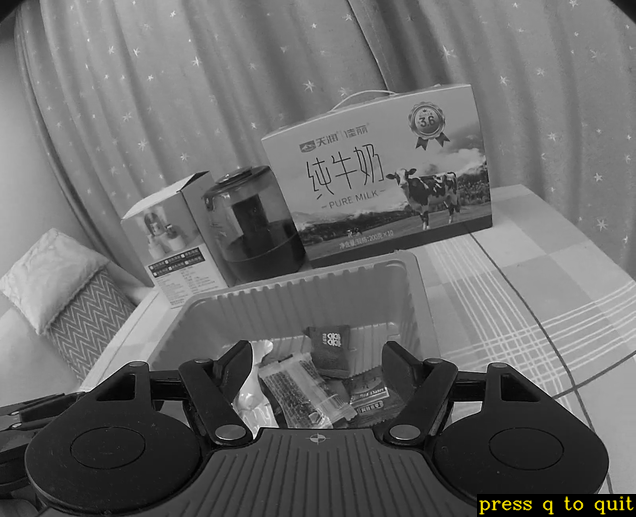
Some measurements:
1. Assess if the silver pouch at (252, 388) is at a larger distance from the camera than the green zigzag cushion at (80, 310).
no
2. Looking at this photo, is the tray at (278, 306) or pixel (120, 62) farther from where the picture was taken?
Pixel (120, 62) lies farther out.
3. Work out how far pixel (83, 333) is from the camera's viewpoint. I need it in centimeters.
I'd estimate 83.8 centimeters.
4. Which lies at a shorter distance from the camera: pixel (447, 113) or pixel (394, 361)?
Should be pixel (394, 361).
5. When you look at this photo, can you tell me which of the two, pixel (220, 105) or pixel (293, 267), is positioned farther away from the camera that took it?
I'd go with pixel (220, 105).
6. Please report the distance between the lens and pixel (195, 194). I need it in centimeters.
I'd estimate 41.6 centimeters.
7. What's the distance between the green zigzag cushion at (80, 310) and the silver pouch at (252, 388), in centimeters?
Looks like 102.3 centimeters.
